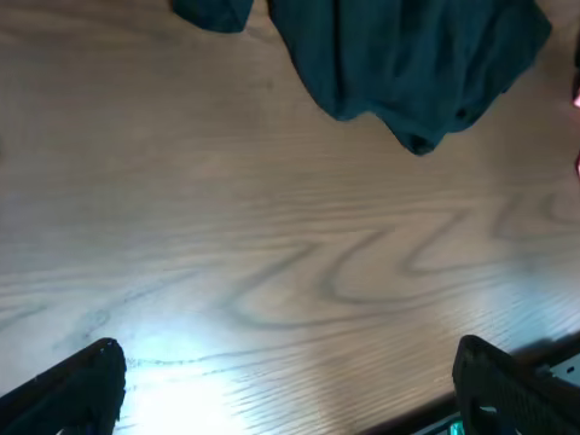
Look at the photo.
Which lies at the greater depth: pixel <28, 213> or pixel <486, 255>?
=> Pixel <486, 255>
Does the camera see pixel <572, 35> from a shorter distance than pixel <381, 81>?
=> No
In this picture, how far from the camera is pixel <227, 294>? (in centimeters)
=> 32.8 centimeters
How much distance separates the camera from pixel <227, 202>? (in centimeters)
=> 32.5 centimeters
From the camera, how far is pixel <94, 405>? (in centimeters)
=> 8.1 centimeters
